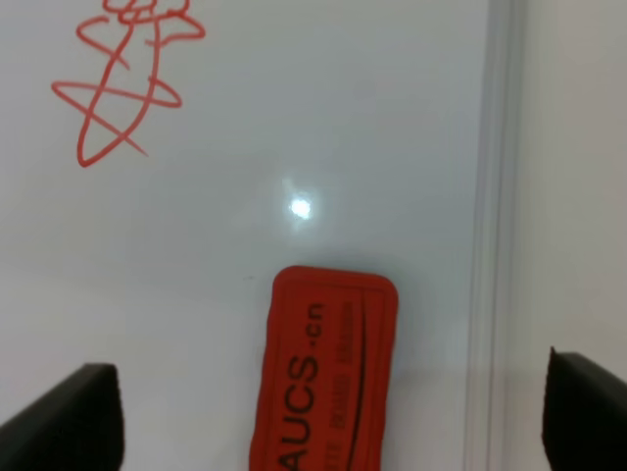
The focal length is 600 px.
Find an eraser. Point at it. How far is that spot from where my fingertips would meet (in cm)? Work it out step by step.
Where the fingertips would meet: at (328, 385), depth ≈ 12.0 cm
Eraser: at (329, 378), depth ≈ 26.0 cm
Forward = object depth − fingertip depth = 26.0 − 12.0 = 14.0 cm
Right of the fingertips ≈ 0.3 cm
Down from the fingertips ≈ 3.2 cm
Straight-line distance = √(forward² + right² + down²) = √(14.0² + 0.3² + 3.2²) = 14.4 cm
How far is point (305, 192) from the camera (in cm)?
28.6
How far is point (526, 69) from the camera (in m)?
0.288
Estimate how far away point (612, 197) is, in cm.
28.6
